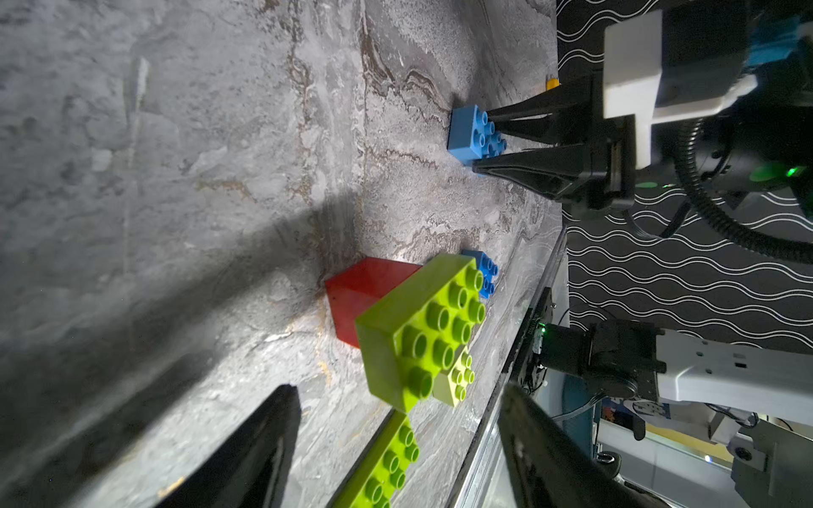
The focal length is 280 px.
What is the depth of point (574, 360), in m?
0.407
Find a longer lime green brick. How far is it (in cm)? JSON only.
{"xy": [413, 329], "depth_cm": 9.9}
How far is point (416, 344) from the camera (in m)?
0.102
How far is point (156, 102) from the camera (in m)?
0.086
